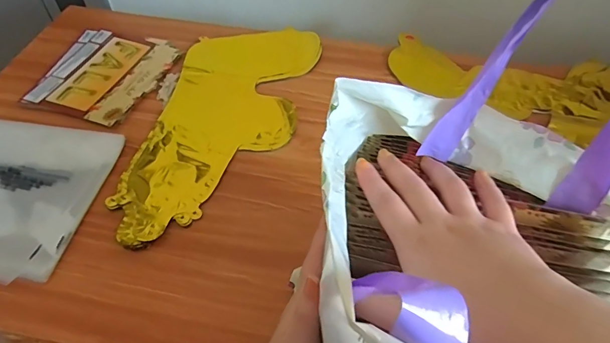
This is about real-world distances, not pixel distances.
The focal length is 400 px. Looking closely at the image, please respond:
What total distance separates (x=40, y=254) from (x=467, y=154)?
1.468 feet

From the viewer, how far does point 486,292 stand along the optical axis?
214mm

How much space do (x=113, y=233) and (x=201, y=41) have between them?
1.203ft

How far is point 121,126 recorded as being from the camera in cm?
55.7

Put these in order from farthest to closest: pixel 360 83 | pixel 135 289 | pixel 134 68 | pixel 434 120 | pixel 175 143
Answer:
pixel 134 68, pixel 175 143, pixel 135 289, pixel 434 120, pixel 360 83

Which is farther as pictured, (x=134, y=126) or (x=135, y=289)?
(x=134, y=126)

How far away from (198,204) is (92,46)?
376 mm

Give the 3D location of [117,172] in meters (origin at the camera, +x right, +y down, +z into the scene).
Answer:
(-0.242, 0.001, 0.512)

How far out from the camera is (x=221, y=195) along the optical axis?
1.639 ft

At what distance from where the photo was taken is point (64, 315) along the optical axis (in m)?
0.40

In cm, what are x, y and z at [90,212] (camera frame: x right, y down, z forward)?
(-25.7, 4.9, 47.4)

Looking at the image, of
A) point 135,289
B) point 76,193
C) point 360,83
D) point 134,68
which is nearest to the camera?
point 360,83

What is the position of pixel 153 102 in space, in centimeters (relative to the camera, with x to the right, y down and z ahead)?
(-22.6, -10.3, 59.2)

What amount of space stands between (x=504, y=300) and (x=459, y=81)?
0.48 metres

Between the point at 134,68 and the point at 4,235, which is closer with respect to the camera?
the point at 4,235

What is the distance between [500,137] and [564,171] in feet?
0.16

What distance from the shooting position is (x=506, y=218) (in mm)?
268

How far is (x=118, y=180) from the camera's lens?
0.51 m

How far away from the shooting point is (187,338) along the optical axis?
39.7cm

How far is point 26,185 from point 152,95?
0.21 m

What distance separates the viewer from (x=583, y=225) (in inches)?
11.42

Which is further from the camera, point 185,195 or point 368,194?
point 185,195

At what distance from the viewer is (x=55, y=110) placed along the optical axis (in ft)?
1.90
